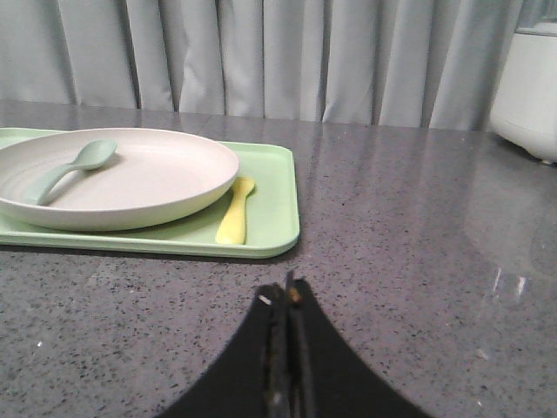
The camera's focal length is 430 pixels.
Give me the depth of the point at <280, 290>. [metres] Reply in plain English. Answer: From where the picture was taken, the point at <280, 290> is about 0.11 m away.
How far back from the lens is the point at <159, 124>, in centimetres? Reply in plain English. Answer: The distance from the camera to the point at <159, 124> is 66 cm.
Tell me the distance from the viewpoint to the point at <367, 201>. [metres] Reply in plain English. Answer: The point at <367, 201> has a depth from the camera of 0.43 m.
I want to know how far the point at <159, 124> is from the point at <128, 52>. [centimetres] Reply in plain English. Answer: The segment joining the point at <159, 124> and the point at <128, 52> has a length of 16 cm.
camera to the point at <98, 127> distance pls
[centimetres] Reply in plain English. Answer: From the lens, the point at <98, 127> is about 62 cm away.
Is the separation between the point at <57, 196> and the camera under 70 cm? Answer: yes
